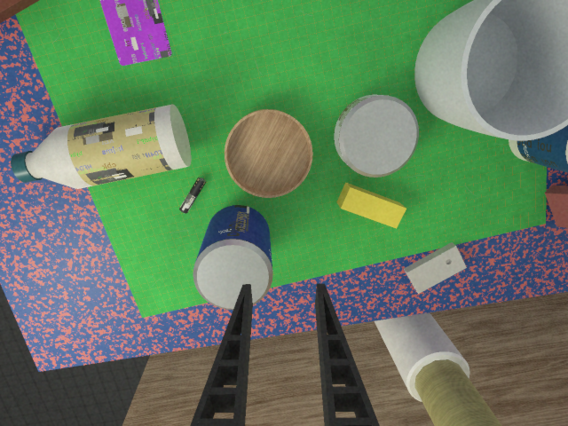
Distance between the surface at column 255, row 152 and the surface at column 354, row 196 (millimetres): 121
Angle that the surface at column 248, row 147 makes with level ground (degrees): 0
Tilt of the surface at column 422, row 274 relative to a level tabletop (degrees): 0
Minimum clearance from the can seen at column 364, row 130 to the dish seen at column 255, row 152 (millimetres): 27
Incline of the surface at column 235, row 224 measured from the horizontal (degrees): 90
